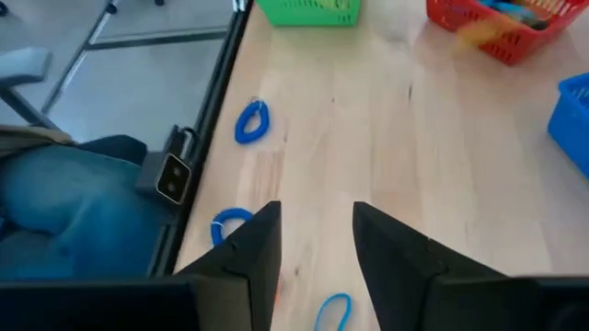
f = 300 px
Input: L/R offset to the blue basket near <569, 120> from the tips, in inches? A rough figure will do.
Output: 9in right
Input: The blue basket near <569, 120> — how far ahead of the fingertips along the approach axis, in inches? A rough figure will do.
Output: About 6in
